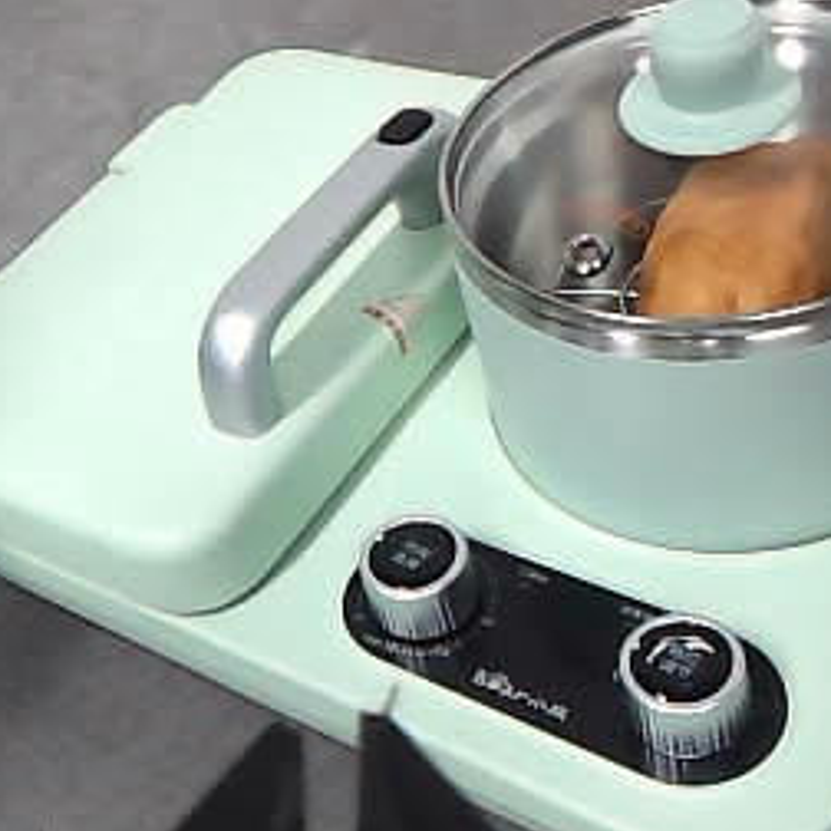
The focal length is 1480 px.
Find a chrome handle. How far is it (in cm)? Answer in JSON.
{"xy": [291, 272], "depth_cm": 46.6}
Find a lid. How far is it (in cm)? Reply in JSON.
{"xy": [720, 123], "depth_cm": 40.0}
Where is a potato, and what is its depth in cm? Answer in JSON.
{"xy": [753, 232], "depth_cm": 40.8}
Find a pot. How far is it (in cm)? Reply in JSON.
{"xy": [746, 400], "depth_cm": 38.9}
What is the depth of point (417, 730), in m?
0.418
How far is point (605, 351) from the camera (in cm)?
39.3
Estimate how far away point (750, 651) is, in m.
0.407
